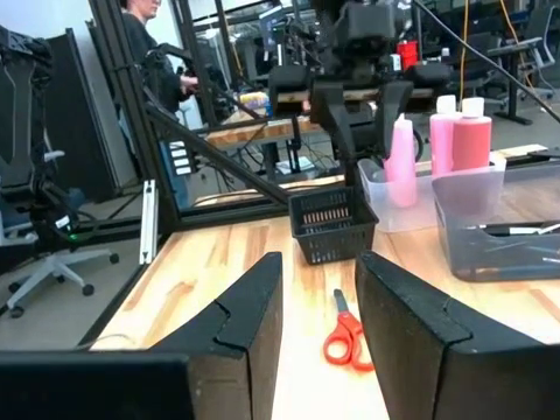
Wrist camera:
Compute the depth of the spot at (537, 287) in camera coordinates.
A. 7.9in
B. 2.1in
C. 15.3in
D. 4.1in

C.

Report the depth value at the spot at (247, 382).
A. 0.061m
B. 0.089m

A.

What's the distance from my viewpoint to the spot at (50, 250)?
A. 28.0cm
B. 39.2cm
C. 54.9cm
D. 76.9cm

D.

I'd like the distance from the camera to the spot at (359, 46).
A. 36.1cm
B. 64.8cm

A.

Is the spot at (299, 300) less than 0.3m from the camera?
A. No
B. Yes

A.

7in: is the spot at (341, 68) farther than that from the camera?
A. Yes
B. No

A.

